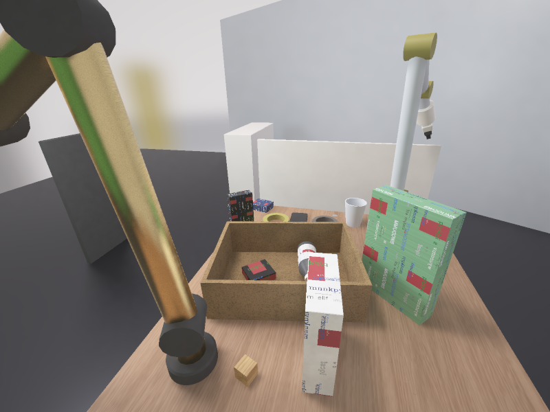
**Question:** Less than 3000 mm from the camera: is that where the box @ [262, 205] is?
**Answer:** yes

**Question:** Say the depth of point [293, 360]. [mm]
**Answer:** 560 mm, roughly.

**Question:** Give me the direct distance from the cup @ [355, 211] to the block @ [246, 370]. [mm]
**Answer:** About 705 mm, straight-line.

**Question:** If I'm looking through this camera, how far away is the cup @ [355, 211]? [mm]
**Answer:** Around 1027 mm.

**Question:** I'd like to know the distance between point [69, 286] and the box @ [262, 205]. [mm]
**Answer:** Looks like 1814 mm.

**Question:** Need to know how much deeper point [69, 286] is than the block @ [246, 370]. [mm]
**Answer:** Around 1469 mm, I think.

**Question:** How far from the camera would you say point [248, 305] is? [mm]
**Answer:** It's about 638 mm away.

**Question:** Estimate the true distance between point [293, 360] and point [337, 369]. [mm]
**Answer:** ~94 mm

